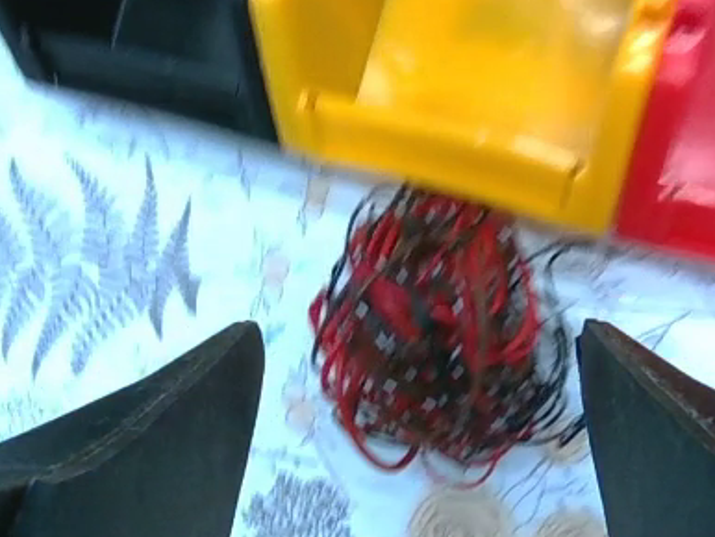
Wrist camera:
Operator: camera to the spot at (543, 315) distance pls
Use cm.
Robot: 26.5 centimetres
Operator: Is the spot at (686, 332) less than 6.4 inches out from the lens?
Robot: no
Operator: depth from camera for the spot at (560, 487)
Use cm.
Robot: 26.2 centimetres
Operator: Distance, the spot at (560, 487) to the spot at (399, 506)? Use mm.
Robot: 62 millimetres
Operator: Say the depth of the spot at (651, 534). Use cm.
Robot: 10.1 centimetres
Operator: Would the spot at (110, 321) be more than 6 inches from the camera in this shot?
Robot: yes
